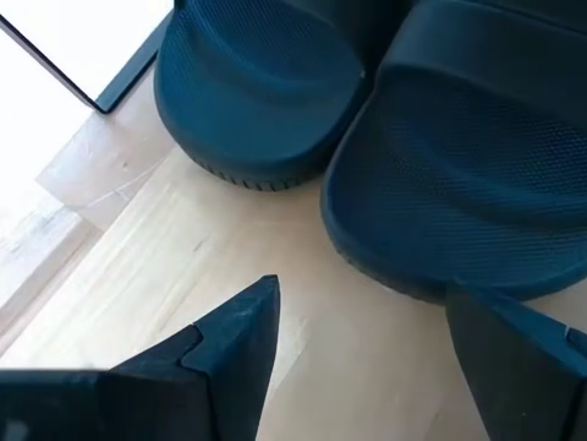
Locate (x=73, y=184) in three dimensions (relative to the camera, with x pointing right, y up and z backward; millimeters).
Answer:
(-93, 15, -173)

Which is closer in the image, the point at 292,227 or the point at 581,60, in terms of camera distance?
the point at 581,60

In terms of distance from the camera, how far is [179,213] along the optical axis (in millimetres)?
158

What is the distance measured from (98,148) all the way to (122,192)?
0.089 ft

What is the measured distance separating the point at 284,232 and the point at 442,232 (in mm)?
57

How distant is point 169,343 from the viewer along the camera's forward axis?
7.0 cm

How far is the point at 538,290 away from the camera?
106mm

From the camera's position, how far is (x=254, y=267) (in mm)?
144

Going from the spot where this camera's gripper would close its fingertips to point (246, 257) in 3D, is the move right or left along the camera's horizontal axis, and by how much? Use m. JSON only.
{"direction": "left", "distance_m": 0.034}

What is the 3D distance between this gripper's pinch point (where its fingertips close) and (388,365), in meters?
0.033

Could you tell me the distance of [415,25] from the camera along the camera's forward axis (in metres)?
0.105

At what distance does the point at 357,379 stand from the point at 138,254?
0.093 meters

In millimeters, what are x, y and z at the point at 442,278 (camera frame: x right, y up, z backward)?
(43, -17, -111)

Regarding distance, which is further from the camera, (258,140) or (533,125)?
(258,140)

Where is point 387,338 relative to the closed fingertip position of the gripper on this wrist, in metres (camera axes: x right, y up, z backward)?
(0.014, -0.018, -0.018)

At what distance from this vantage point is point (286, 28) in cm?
15.1

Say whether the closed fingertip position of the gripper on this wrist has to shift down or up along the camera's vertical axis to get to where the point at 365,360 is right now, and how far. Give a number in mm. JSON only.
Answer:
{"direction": "down", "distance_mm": 25}

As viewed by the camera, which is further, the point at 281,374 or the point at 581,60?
the point at 281,374

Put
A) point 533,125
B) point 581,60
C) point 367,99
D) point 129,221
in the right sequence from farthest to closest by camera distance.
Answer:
point 129,221 → point 367,99 → point 533,125 → point 581,60

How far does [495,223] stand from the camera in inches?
4.44

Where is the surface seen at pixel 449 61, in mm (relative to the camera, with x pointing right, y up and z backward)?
(40, 41, -99)

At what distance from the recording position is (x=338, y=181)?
0.125 metres

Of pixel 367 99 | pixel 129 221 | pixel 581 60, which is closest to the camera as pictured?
pixel 581 60

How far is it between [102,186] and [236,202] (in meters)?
0.060

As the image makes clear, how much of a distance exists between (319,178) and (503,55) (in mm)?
74

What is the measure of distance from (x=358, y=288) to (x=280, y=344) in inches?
1.27

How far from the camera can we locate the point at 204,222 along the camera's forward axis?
0.506 ft
